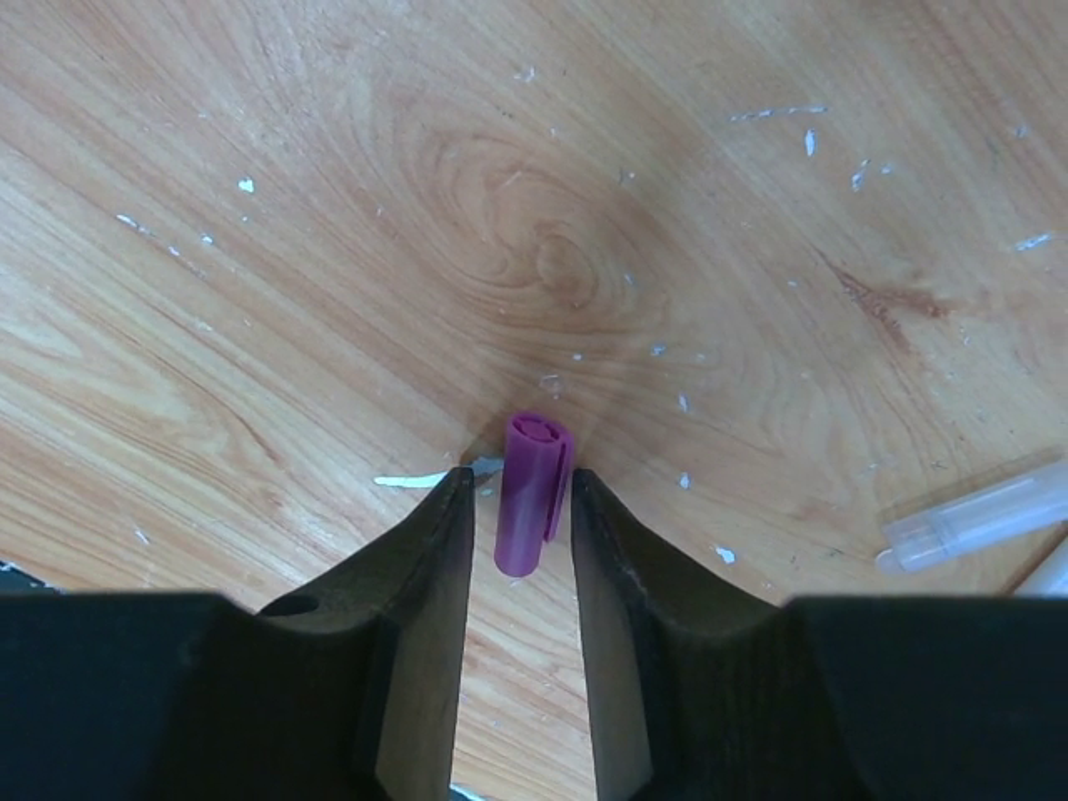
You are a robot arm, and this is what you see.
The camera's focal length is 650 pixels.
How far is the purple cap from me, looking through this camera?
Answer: 137 mm
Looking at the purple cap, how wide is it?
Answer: 14 mm
